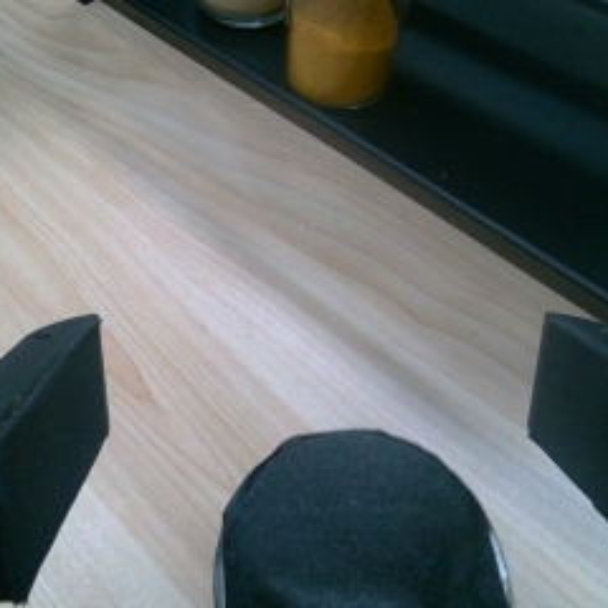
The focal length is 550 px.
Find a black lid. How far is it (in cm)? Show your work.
Position in the image: (363, 525)
Edge pixels: (224, 519), (487, 519)
Size in pixels = 487 - 224 = 263 px
Actual size ≈ 4.7 cm
Distance from the camera = focal length × actual size / size in pixels = 550 × 4.7 / 263 = 9.8 cm
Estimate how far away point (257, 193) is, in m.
0.28
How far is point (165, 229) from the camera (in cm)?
26.5
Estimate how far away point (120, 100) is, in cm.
31.4
